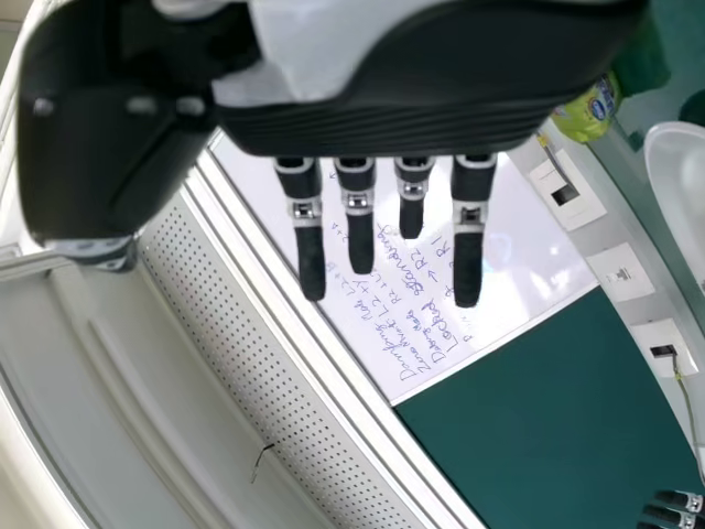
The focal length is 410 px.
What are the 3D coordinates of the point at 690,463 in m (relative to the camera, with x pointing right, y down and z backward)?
(0.517, 0.345, -0.527)

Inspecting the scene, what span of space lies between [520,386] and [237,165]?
2.033 feet

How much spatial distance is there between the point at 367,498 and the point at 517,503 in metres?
0.288

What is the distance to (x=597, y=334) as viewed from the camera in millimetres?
561

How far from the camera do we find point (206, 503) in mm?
604

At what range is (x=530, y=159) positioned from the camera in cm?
54.2

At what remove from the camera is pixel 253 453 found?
74.9 centimetres

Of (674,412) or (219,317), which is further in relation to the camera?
(219,317)

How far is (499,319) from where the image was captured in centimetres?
61.6

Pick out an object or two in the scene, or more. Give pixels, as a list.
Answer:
- packet (589, 109)

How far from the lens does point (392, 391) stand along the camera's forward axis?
0.692 m

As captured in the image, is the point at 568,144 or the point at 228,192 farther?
the point at 228,192

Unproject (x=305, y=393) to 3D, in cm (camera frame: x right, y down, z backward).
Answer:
(-14.3, 25.0, -73.0)

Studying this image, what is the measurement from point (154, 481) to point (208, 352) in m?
0.287

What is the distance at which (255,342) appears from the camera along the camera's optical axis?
744 mm

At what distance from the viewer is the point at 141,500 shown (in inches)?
20.35

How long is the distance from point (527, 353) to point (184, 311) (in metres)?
0.658
